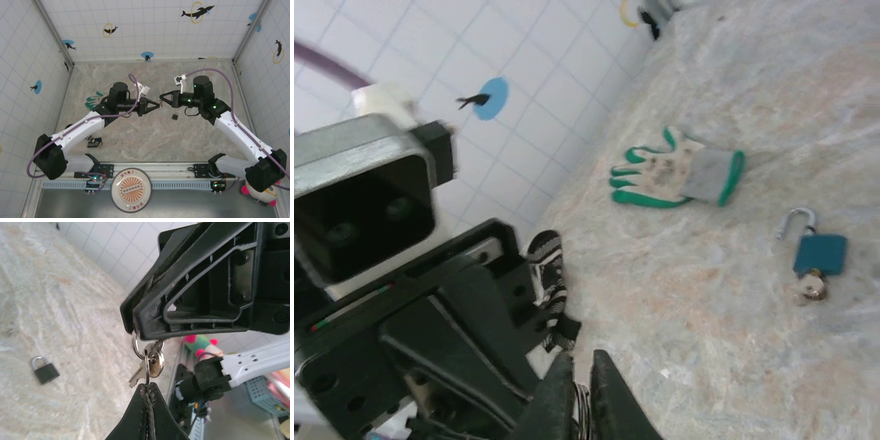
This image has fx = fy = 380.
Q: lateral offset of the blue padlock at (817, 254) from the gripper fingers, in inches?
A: 8.2 right
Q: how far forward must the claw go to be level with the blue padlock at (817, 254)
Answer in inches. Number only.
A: 8.7
